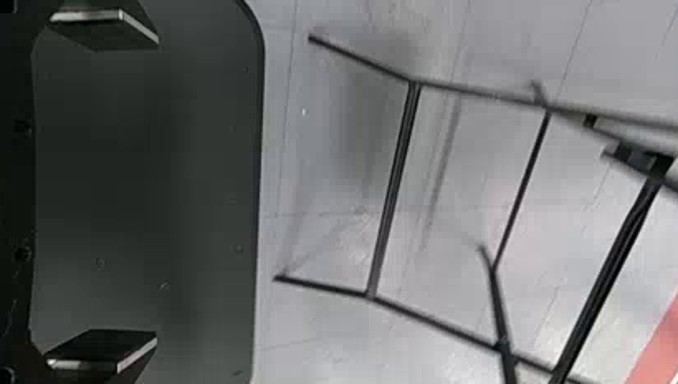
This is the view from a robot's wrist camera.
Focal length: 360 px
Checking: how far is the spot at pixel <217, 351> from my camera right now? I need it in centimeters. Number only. 50.0
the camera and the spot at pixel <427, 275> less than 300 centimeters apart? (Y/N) Y
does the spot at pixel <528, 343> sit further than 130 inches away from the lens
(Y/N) N
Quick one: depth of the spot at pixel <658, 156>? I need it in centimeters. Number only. 36.7
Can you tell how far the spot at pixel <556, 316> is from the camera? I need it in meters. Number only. 1.558
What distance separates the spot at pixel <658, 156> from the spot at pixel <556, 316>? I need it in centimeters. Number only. 146.4
